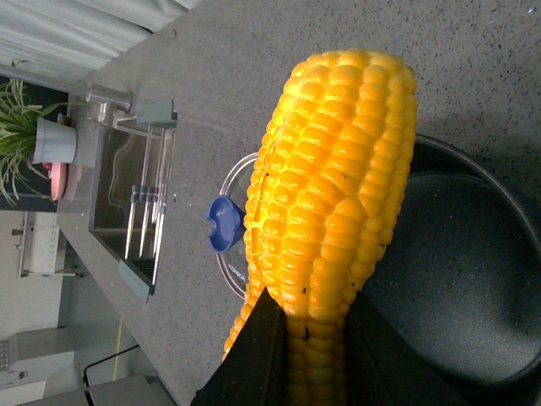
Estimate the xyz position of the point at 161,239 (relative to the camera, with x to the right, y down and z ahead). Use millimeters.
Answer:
(-195, 58, 601)

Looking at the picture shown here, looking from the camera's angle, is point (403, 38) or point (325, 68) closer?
point (325, 68)

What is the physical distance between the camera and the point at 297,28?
0.358 meters

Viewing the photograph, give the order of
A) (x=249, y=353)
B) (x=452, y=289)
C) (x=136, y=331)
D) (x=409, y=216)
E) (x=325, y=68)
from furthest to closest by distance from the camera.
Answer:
(x=136, y=331), (x=409, y=216), (x=452, y=289), (x=325, y=68), (x=249, y=353)

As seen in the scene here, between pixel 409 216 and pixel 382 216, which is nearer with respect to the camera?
pixel 382 216

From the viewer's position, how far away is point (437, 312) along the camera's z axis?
22.5 cm

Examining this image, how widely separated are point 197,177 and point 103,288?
0.546 metres

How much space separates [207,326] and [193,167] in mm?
237

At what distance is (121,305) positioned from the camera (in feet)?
2.476

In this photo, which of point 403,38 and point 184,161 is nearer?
point 403,38

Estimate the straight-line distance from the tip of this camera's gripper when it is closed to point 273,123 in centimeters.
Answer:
4.8

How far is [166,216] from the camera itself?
1.956 feet

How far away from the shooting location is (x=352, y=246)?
78 millimetres

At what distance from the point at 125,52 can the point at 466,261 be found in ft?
3.098

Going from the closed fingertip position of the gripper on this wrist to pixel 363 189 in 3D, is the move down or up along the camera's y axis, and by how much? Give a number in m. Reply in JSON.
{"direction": "up", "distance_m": 0.027}

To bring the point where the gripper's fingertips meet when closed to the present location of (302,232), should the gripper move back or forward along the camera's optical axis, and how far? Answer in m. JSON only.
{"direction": "back", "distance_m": 0.021}

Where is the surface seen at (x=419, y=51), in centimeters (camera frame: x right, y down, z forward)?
(11.1, -11.6, 24.9)

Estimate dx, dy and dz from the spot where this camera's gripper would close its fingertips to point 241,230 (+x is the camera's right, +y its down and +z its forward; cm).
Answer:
(-3.7, 0.1, 23.5)

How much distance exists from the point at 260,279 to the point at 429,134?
0.202 metres

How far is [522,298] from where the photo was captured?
0.191 meters

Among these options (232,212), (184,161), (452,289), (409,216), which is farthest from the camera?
(184,161)

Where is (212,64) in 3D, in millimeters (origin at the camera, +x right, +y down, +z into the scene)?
(-87, -213, 502)

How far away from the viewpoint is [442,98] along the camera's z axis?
9.20 inches

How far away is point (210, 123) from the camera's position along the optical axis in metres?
0.496

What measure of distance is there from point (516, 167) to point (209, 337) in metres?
0.396

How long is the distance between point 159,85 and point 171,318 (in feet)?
1.458

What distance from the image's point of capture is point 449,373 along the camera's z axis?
0.217 metres
